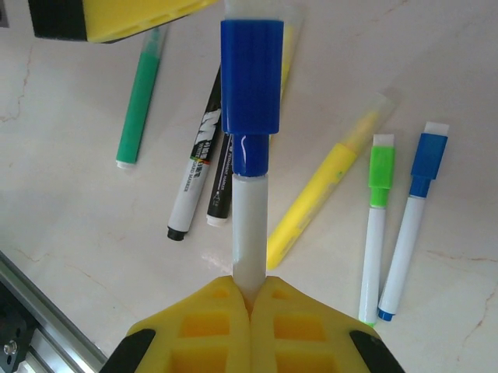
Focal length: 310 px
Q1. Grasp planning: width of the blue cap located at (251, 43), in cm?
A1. Maybe 1.3 cm.

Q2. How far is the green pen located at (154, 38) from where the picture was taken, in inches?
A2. Roughly 10.1 in.

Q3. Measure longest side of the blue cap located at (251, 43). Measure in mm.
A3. About 35 mm, I think.

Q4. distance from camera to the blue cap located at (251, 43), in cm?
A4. I'd estimate 6.7 cm.

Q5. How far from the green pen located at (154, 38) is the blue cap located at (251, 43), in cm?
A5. That's roughly 22.5 cm.

